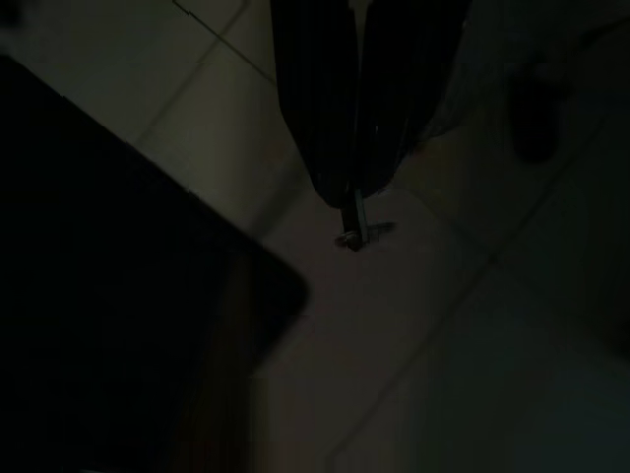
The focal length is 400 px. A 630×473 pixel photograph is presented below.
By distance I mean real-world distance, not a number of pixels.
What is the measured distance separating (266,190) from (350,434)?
43.4 cm

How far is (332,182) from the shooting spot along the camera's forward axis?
90mm

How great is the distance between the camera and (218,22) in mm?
727

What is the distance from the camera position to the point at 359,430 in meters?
0.671

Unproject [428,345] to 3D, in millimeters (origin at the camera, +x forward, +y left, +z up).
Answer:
(676, -192, -193)

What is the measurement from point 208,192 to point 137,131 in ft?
0.563

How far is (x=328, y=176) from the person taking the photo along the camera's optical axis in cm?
8.8

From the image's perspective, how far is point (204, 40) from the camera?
2.366ft

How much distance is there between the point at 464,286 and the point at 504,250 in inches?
3.84

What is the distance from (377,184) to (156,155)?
680 millimetres

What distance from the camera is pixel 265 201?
0.679 m

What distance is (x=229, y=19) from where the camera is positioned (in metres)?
0.728

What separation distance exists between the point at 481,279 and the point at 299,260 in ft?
1.035

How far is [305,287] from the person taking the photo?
0.659 metres

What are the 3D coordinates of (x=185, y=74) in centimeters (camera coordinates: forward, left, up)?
(71.3, 23.3, 28.2)

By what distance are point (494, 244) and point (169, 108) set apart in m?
0.617

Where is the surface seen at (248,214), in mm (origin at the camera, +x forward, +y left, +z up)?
(675, 113, 30)

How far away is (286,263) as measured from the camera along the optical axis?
662 mm
